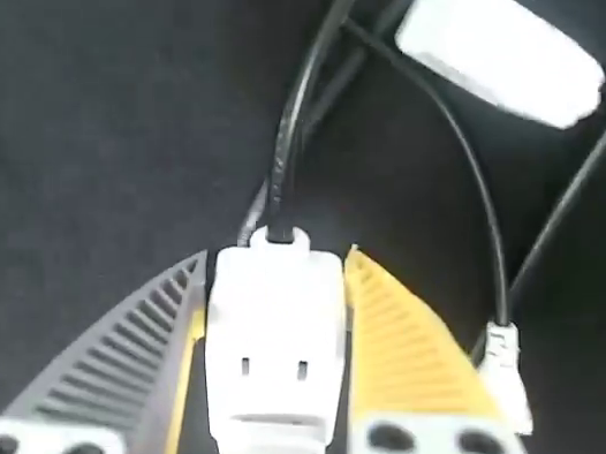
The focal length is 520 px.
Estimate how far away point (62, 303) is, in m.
0.195
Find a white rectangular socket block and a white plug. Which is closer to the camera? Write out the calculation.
White rectangular socket block: pixel (478, 38), depth ≈ 13.1 cm
White plug: pixel (499, 367), depth ≈ 18.8 cm
Comparison: 13.1 < 18.8
Answer: white rectangular socket block
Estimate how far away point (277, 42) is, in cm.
16.1
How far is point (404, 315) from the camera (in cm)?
10.6
